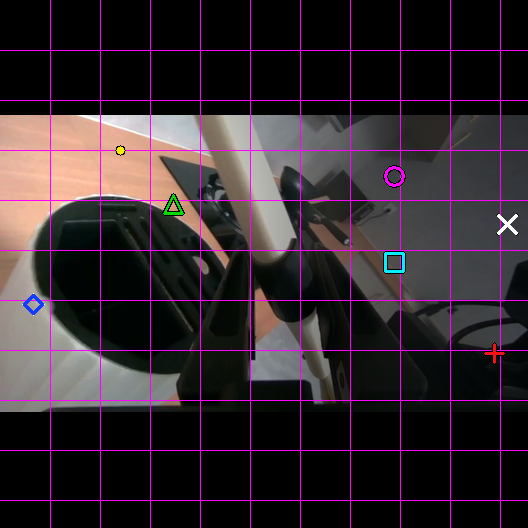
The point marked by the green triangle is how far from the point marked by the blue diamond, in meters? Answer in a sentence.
The Euclidean distance from the point marked by the blue diamond to the point marked by the green triangle measures 0.499 meters.
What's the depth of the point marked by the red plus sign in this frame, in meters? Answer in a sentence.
The range from the camera to the point marked by the red plus sign is 0.142 meters.
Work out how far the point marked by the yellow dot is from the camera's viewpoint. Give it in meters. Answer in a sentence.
The estimated depth of the point marked by the yellow dot from the camera is 0.545 meters.
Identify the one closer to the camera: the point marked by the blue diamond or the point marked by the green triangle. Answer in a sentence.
Comparing the point marked by the blue diamond and the point marked by the green triangle, the smaller distance from the camera belongs to the point marked by the blue diamond.
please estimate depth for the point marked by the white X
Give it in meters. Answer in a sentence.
The point marked by the white X has a depth from the camera of 1.653 meters.
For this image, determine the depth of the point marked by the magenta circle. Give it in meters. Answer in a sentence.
The point marked by the magenta circle appears at a camera distance of 1.878 meters.
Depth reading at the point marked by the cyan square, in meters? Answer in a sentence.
The distance between the lens and the point marked by the cyan square is 1.964 meters.
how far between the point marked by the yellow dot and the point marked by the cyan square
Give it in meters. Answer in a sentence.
The Euclidean distance from the point marked by the yellow dot to the point marked by the cyan square measures 1.910 meters.
